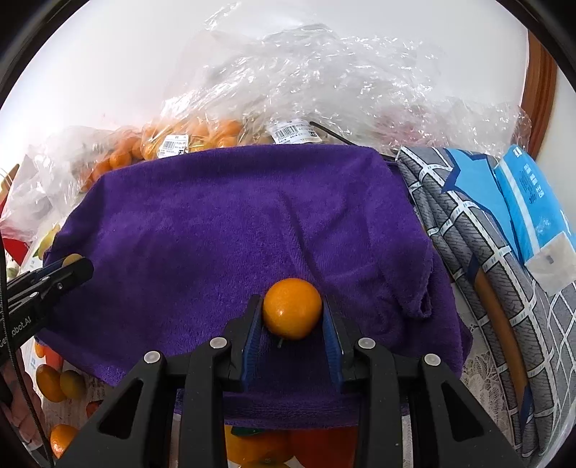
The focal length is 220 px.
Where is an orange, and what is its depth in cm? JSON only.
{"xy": [292, 302], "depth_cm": 10.2}
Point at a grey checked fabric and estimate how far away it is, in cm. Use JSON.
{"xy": [460, 229], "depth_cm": 12.2}
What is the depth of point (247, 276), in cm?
14.5
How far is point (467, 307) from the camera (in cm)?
12.4
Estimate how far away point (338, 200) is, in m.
0.181
